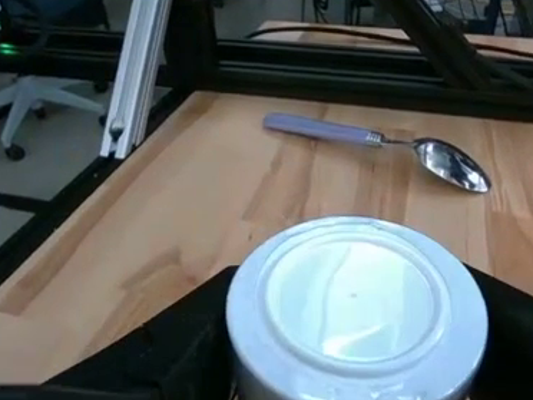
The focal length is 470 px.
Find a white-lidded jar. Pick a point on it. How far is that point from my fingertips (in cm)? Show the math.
Where the fingertips would meet: pixel (354, 291), depth ≈ 10.9 cm
White-lidded jar: pixel (357, 307), depth ≈ 7.7 cm
Ahead = object depth - fingertip depth = 7.7 - 10.9 = -3.2 cm
Right of the fingertips ≈ -0.3 cm
Down from the fingertips ≈ -0.3 cm
Distance = sqrt(ahead^2 + right^2 + down^2) = sqrt((-3.2)^2 + (-0.3)^2 + (-0.3)^2) = 3.2 cm
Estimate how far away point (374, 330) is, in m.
0.07
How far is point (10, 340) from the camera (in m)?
0.20
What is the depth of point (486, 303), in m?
0.09
